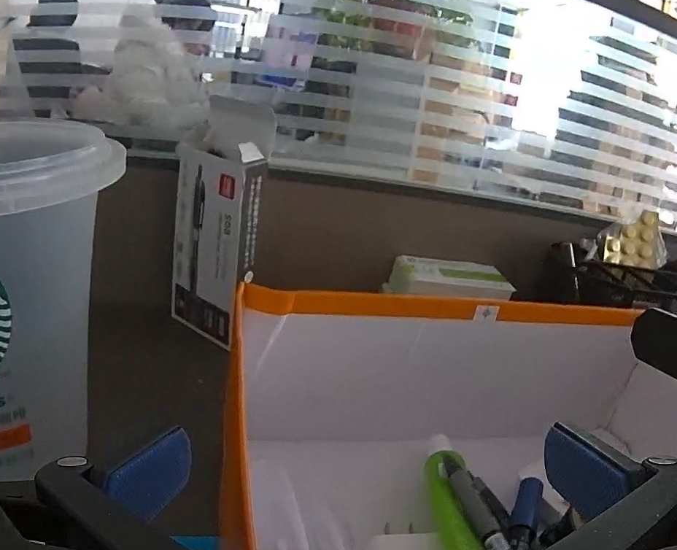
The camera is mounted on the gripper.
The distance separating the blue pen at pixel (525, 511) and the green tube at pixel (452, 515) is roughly 4 centimetres.
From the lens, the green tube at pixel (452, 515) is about 26 centimetres away.
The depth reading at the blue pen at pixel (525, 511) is 25 centimetres.
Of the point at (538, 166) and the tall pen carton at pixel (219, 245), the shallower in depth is the tall pen carton at pixel (219, 245).
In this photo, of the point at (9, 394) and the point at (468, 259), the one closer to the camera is the point at (9, 394).
